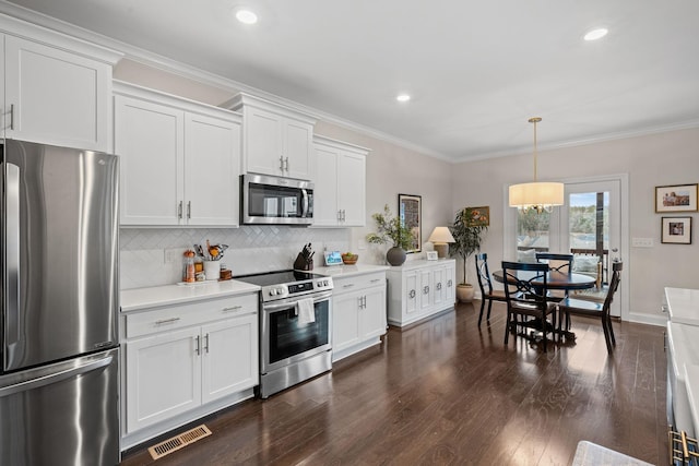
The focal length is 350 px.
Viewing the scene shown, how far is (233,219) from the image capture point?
9.76ft

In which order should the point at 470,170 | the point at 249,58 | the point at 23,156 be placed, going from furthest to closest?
1. the point at 470,170
2. the point at 249,58
3. the point at 23,156

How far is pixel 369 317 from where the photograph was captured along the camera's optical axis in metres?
3.85

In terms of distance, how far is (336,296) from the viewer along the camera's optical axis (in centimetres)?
346

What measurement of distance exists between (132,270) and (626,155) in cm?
635

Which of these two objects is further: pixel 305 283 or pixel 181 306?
pixel 305 283

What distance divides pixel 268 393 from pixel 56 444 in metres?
1.34

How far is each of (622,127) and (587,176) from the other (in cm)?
82

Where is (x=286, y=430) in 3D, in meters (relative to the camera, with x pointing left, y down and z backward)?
(0.43, 1.35, -2.37)

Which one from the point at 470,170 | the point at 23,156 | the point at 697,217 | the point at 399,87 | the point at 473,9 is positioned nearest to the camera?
the point at 23,156

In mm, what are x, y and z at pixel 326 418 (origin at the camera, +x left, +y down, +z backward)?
(171, 1353, -2518)

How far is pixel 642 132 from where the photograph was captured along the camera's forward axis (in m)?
4.88

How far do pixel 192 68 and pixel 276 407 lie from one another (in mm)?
2943

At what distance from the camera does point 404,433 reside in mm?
2334

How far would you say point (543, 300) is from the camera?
3855 mm

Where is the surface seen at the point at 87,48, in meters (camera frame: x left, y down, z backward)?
(1.57, -1.11, -2.07)

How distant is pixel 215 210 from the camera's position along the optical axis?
2867 mm

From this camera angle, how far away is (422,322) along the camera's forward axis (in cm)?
494

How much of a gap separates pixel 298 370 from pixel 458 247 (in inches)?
170

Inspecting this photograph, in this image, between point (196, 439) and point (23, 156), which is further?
point (196, 439)

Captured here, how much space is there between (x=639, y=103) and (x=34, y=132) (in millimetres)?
5463

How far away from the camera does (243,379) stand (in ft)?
8.67

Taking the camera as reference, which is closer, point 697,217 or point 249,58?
point 249,58
